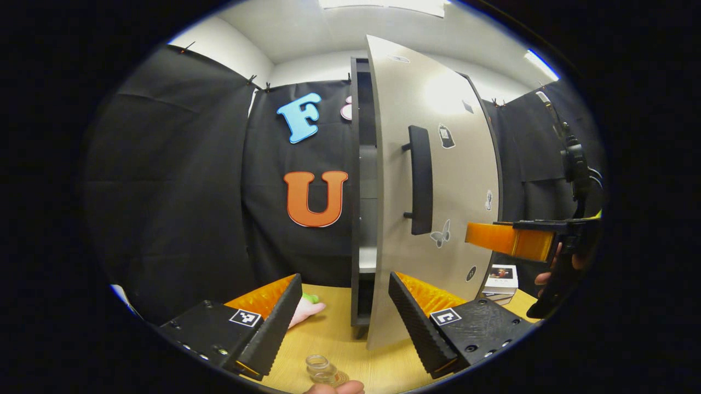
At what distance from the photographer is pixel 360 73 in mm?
350

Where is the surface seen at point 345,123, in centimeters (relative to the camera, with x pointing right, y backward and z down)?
(-1.7, -83.0, -44.6)

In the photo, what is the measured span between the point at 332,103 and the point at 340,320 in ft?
3.822

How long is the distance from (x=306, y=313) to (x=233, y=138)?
35.93 inches

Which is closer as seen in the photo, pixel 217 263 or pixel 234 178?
pixel 217 263

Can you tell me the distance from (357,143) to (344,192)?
46.4 centimetres

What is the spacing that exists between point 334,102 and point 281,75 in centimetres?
53.6

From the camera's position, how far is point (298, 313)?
430 mm

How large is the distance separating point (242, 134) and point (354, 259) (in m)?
0.868

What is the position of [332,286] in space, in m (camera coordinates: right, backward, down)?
(-0.084, -0.764, 0.485)

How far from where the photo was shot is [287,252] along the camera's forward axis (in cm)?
78.4

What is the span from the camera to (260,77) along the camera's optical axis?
0.758m

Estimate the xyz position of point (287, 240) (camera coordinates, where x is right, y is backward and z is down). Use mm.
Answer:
(-295, -785, 222)

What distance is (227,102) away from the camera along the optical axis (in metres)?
0.588

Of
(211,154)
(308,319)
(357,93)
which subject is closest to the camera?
(357,93)

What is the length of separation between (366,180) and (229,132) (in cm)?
72.0

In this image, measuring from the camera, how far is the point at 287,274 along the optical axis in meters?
0.796

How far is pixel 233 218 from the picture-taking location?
0.702 m

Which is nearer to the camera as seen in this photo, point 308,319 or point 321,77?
point 308,319

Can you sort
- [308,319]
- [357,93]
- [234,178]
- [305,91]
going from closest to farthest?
[357,93] → [308,319] → [234,178] → [305,91]

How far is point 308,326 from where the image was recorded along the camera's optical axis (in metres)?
0.442

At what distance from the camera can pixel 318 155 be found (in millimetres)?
818

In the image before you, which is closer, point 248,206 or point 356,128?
point 356,128
